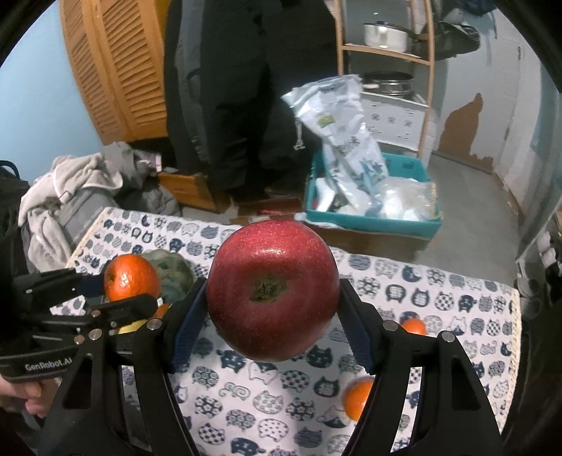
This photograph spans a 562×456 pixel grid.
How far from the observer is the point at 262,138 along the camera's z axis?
0.603 m

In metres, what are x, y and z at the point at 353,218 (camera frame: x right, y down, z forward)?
(0.183, -0.020, 0.465)

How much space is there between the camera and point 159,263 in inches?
17.23

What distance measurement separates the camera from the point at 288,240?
0.282 feet

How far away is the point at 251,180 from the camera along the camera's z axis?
67.9cm

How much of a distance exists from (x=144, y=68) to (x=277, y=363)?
3.046ft

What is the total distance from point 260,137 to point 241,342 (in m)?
0.608

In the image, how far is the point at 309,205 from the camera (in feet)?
1.646

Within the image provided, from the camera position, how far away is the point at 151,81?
0.556 meters

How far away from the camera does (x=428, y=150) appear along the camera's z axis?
81.6 cm

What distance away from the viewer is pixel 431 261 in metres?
0.718

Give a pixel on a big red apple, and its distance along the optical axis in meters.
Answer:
(272, 291), 0.079 meters

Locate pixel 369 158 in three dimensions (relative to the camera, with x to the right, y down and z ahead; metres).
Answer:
(0.271, -0.191, 0.538)

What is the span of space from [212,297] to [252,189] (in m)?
0.835

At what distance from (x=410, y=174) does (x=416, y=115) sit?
192 millimetres

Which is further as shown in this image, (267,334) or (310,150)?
(310,150)

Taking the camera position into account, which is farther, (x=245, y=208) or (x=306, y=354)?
(x=245, y=208)

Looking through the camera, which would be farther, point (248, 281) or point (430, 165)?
point (430, 165)
